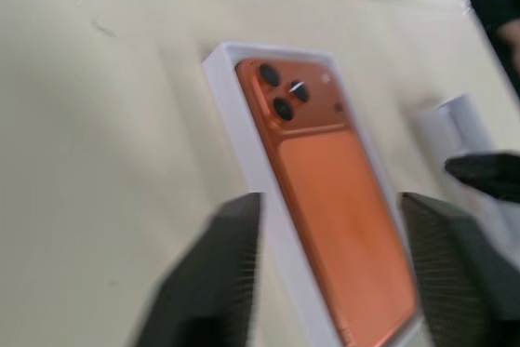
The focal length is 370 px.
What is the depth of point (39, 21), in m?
0.14
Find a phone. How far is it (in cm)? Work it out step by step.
Pixel: (326, 176)
Opposite edges: (280, 61), (389, 338)
Span in the image = √((389 − 280)² + (338 − 61)²) = 298 px
Physical span ≈ 15.8 cm
Distance = focal length × physical span ÷ span in the image = 370 × 15.8 ÷ 298 = 19.6 cm
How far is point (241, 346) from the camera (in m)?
0.08
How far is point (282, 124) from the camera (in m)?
0.19
